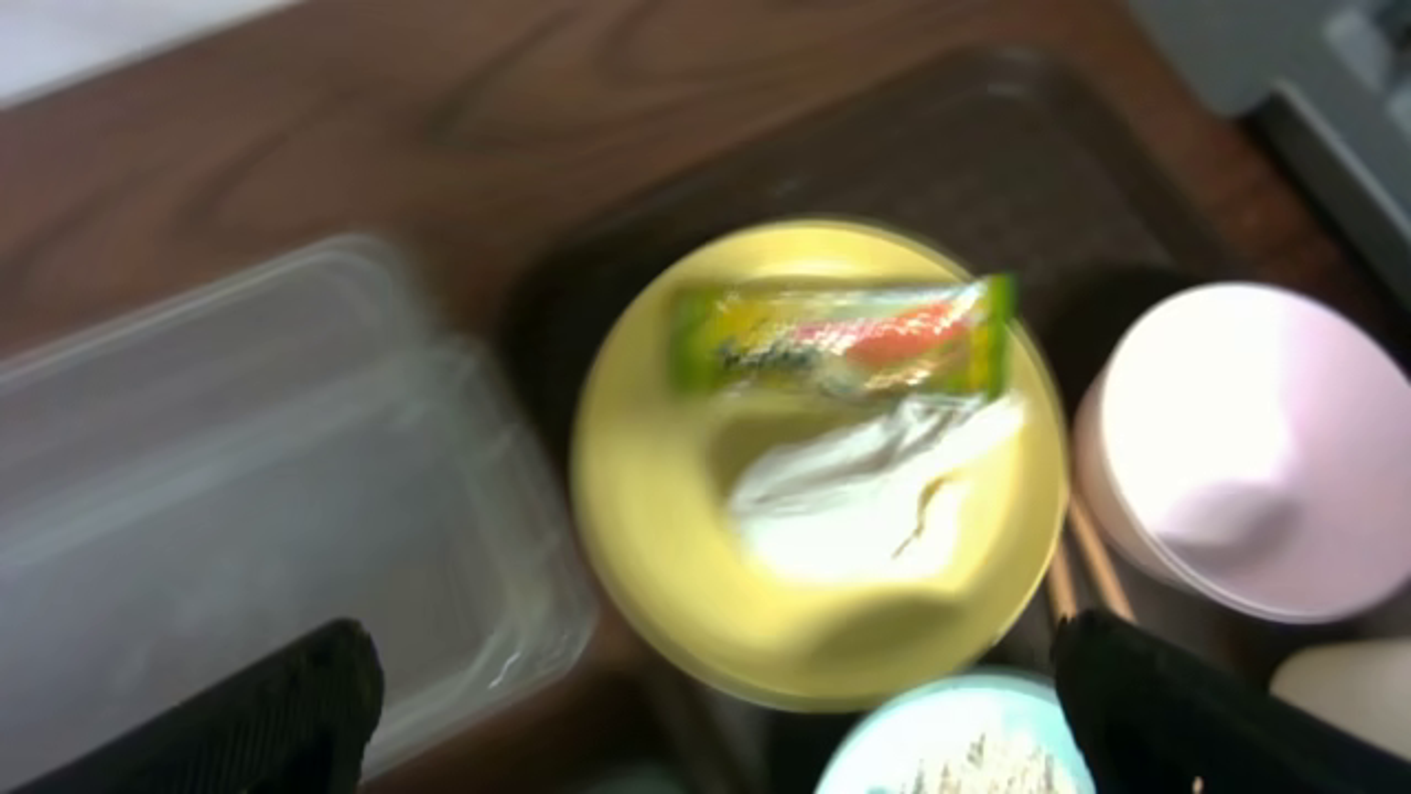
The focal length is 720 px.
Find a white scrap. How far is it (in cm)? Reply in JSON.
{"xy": [871, 486], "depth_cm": 26.1}
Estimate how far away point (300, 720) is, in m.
0.078
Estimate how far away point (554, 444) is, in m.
0.288
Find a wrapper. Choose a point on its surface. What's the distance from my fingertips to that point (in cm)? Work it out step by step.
Where the fingertips would meet: pixel (703, 652), depth ≈ 9.5 cm
Wrapper: pixel (849, 340), depth ≈ 28.7 cm
Ahead = object depth − fingertip depth = 28.7 − 9.5 = 19.2 cm
Right of the fingertips ≈ 5.6 cm
Down from the fingertips ≈ -5.7 cm
Distance = √(ahead² + right² + down²) = √(19.2² + 5.6² + (-5.7)²) = 20.8 cm
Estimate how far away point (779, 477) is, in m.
0.255
